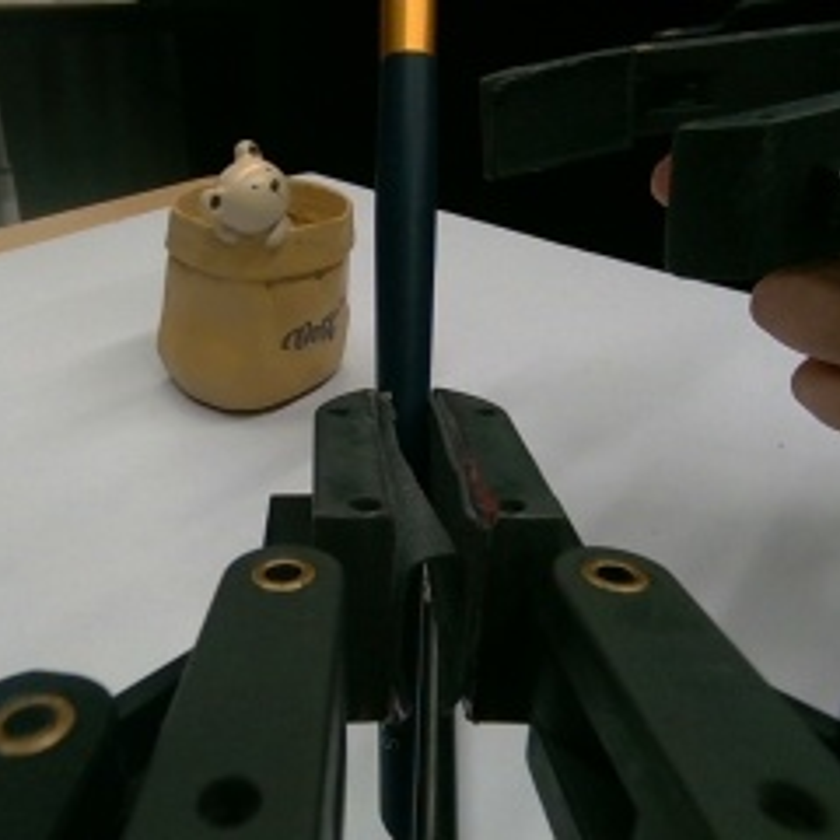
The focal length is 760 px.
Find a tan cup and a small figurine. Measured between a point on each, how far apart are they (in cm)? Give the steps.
Tan cup: at (253, 320), depth ≈ 29.6 cm
Small figurine: at (243, 201), depth ≈ 26.4 cm
Difference across the image ≈ 3.7 cm
Depth difference = 29.6 - 26.4 = 3.2 cm
Total distance = √(difference across the image² + depth difference²) = √(3.7² + 3.2²) = 4.9 cm
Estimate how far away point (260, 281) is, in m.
0.289
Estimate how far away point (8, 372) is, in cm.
34.3
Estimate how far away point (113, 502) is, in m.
0.270
